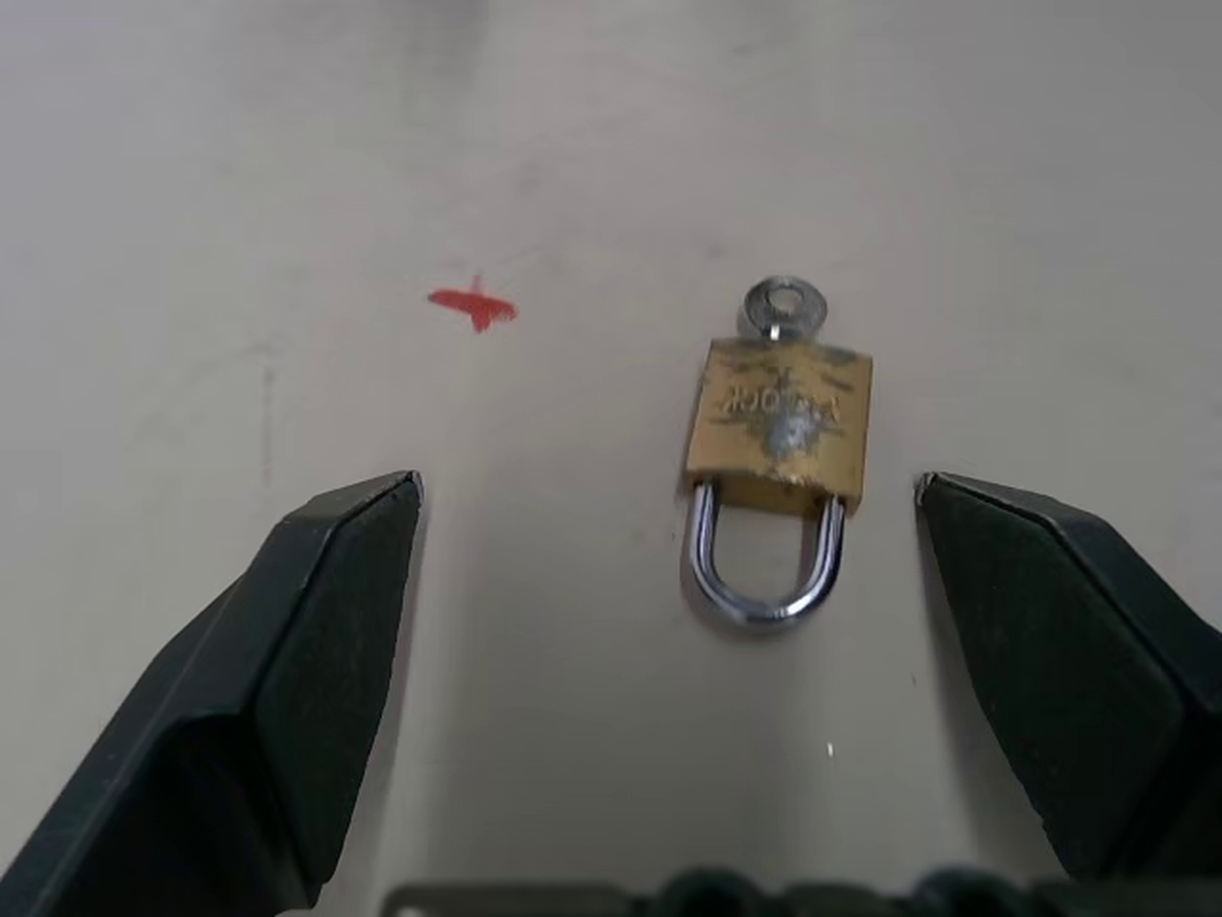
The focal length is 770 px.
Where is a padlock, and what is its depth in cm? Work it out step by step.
Location: (783, 409)
Opposite edges: (689, 446), (864, 460)
Size in pixels = sqrt((864 - 689)^2 + (460 - 446)^2) = 176 px
Real size: about 2.3 cm
Depth = focal length * real size / size in pixels = 770 * 2.3 / 176 = 10.1 cm
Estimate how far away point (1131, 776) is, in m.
0.06
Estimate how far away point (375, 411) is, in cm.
11.3
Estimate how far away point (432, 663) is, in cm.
9.6
